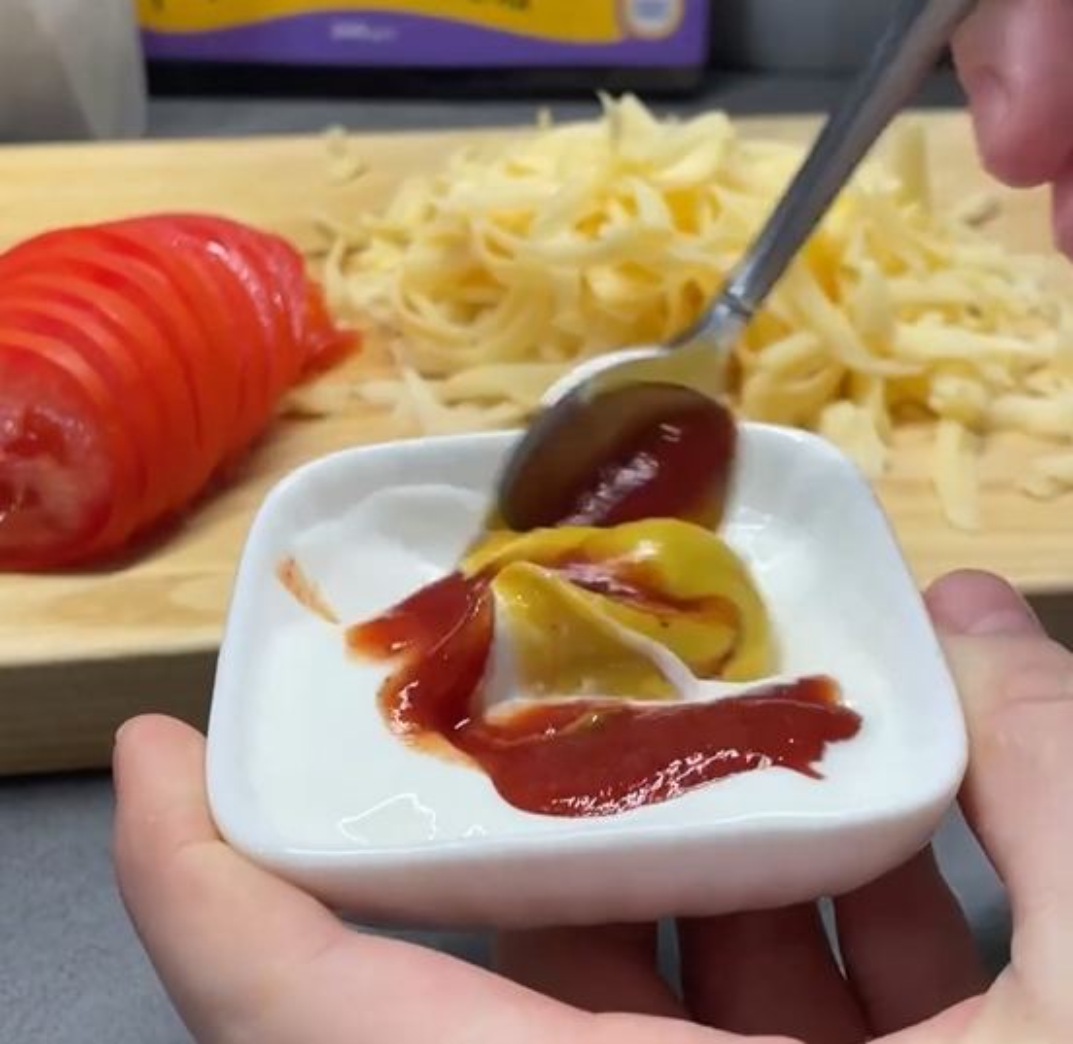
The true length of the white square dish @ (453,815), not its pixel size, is 80 mm.
